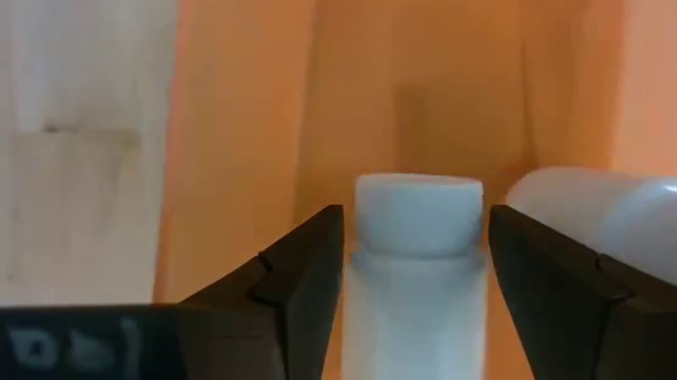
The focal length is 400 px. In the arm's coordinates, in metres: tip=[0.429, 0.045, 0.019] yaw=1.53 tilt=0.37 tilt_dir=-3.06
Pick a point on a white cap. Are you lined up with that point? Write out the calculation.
White cap: pixel (419, 210)
Going straight down, the gripper lands at: (424, 228)
Gap right in the picture ≈ -0.002 m
Gap up in the picture ≈ 0.006 m
Picture right, in the arm's axes = (cos(yaw), sin(yaw)) = (cos(1.53), sin(1.53)) = (0.041, 0.999)
Picture up, in the arm's axes = (-sin(yaw), cos(yaw)) = (-0.999, 0.041)
Move = gap right × picture right + gap up × picture up = -0.002 × (0.041, 0.999) + 0.006 × (-0.999, 0.041) = (-0.006, -0.002) m
Target = tip + move = (0.429, 0.045) + (-0.006, -0.002) = (0.423, 0.043) m
Length of the move = √((-0.006)² + (-0.002)²) = 0.006 m
Lined up (within 0.02 m)? 0.006 < 0.02, so yes
